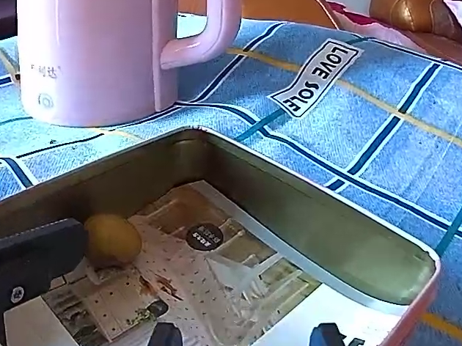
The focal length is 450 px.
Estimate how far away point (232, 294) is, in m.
0.20
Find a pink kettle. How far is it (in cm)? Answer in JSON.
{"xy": [100, 46], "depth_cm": 29.8}
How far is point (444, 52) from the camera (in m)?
1.77
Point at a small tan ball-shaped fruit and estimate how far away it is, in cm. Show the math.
Location: (112, 238)
Opposite edges: (111, 214), (115, 265)
Apparent span = sqrt((115 - 111)**2 + (265 - 214)**2) = 51 px
Actual span ~ 2.3 cm
Distance = focal length * actual span / apparent span = 450 * 2.3 / 51 = 20.3 cm
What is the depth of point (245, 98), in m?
0.35
